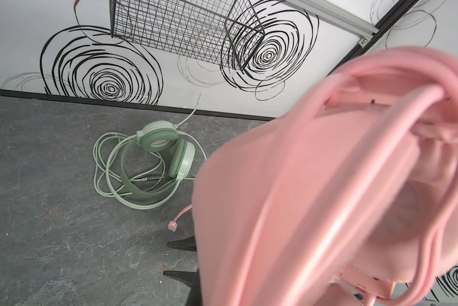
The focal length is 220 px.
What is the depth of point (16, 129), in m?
0.504
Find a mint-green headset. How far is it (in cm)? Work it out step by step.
Position in the image: (159, 137)
Opposite edges: (142, 129), (169, 198)
Apparent size = sqrt((169 - 142)^2 + (198 - 129)^2) = 74 px
Actual size: about 18.4 cm
Distance from the camera = focal length * actual size / apparent size = 220 * 18.4 / 74 = 54.7 cm
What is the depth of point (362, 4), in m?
0.627
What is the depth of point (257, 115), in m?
0.938
